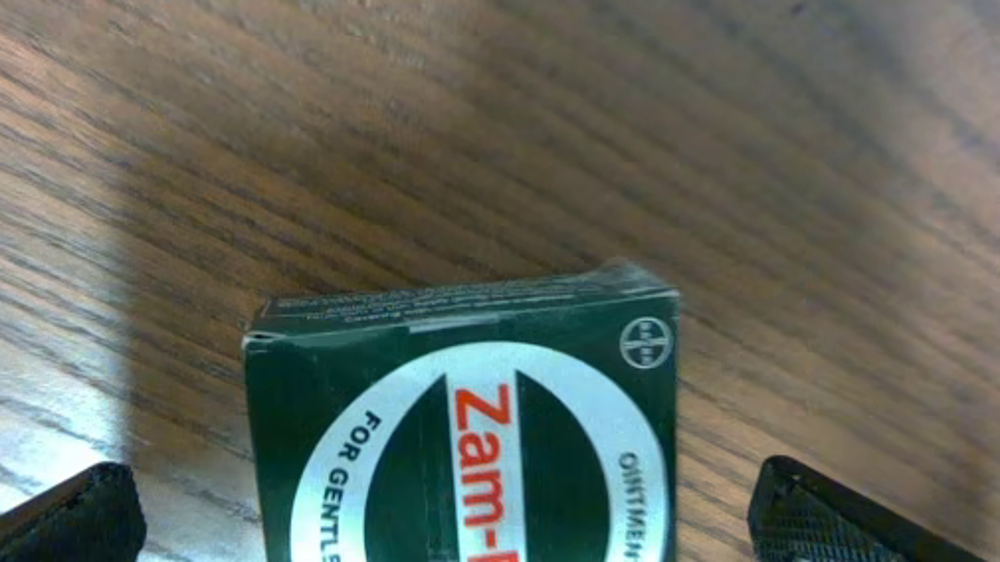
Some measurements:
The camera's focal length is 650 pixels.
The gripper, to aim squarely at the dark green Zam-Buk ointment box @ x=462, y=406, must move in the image up.
